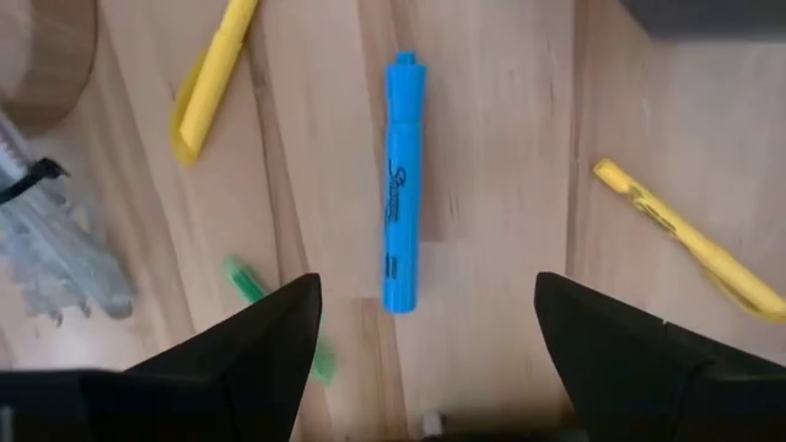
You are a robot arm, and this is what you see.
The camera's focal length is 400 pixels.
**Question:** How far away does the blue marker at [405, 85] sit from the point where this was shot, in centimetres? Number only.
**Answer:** 17.1

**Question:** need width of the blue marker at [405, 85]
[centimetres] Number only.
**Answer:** 1.6

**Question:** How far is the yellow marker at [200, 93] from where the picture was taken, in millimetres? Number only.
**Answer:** 179

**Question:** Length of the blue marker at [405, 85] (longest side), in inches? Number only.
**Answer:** 4.9

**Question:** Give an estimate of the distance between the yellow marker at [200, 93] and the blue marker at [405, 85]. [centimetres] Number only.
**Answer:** 9.3

